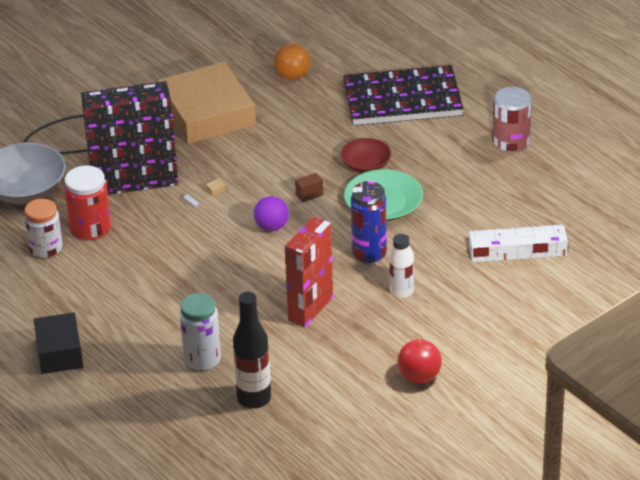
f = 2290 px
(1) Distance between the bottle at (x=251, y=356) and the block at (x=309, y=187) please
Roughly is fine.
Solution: 2 ft
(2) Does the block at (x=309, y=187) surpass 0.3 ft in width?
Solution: No
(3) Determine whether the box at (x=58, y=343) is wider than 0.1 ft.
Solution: Yes
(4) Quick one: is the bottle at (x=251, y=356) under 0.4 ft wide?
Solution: Yes
